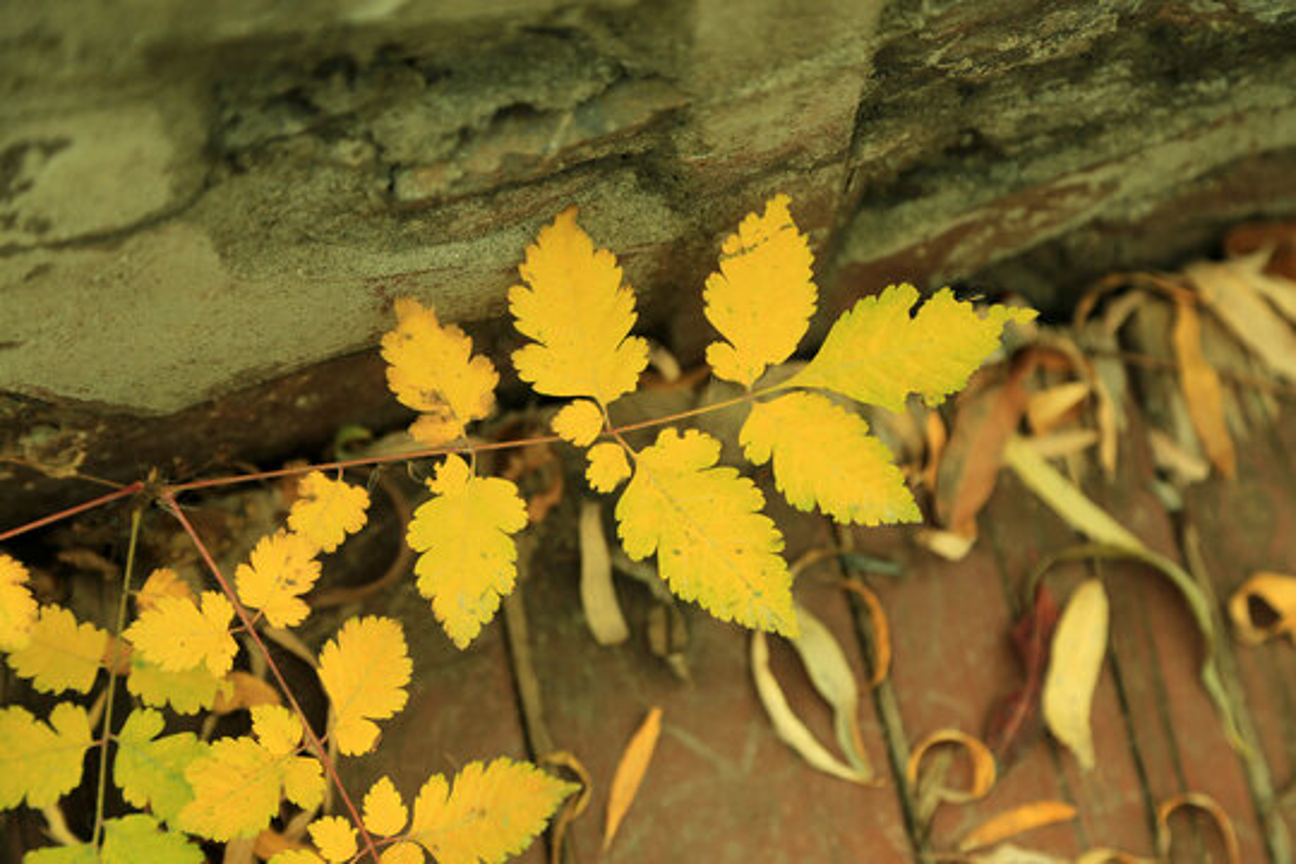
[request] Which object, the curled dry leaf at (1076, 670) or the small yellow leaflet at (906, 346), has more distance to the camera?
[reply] The curled dry leaf.
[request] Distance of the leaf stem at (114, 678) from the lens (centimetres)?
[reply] 39.5 centimetres.
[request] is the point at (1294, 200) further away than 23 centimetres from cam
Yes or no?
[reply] Yes.
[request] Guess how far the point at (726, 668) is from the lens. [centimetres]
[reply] 45.0 centimetres.
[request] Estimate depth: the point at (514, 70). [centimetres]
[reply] 33.5 centimetres.
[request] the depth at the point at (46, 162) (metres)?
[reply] 0.312 metres.
